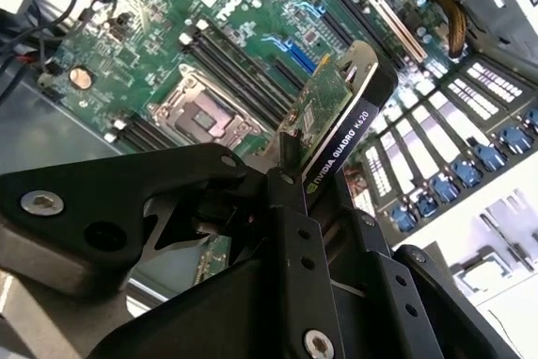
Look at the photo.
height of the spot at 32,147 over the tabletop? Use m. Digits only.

0.065

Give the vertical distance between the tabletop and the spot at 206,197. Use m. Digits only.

0.267

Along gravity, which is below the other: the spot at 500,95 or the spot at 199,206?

spot at 500,95

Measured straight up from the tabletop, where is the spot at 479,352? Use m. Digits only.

0.305

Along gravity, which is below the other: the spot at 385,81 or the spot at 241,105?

spot at 241,105

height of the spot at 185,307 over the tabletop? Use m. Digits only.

0.307

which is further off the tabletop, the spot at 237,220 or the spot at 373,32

spot at 237,220

